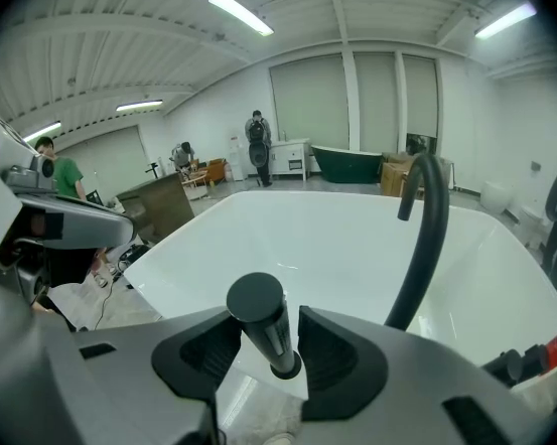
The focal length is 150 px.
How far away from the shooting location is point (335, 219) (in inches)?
29.05

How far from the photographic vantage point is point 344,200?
69.3 centimetres

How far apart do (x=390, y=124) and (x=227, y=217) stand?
344.4 centimetres

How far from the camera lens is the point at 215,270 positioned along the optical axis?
0.667m

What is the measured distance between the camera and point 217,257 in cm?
69.5

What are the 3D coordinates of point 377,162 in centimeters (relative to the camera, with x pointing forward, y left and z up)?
(234.5, -172.2, 106.5)

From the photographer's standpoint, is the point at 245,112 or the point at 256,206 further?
the point at 245,112

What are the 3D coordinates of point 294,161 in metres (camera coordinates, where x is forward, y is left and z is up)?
(2.949, -0.324, 1.219)

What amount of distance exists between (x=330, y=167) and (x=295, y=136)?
4.130 ft

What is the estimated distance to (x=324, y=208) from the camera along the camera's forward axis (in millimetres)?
744

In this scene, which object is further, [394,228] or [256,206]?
[256,206]

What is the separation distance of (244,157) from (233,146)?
41.8 centimetres

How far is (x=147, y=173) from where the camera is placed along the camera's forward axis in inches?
165.27

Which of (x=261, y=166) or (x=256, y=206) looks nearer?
(x=256, y=206)

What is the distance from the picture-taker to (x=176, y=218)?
1.423 m

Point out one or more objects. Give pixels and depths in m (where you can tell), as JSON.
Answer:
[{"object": "bathtub", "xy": [352, 249], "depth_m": 0.747}, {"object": "dark holder", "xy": [289, 365]}]

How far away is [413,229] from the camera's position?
58.4 cm

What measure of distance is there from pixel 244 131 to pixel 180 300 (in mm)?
4011
